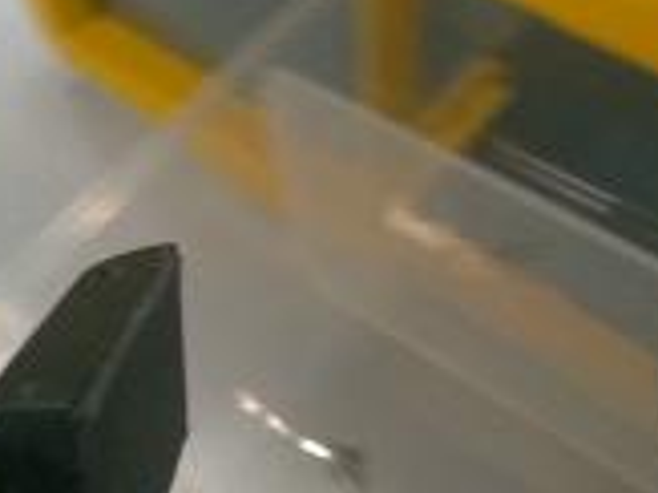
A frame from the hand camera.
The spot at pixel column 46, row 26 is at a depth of 29 cm.
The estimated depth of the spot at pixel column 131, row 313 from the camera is 8 cm.
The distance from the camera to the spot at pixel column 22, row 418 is 7 cm.
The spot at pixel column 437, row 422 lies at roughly 23 cm from the camera.
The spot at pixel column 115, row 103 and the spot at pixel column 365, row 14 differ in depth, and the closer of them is the spot at pixel column 365, row 14.
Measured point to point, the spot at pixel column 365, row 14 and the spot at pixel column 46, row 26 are 15 cm apart.
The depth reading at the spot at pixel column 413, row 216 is 17 cm.
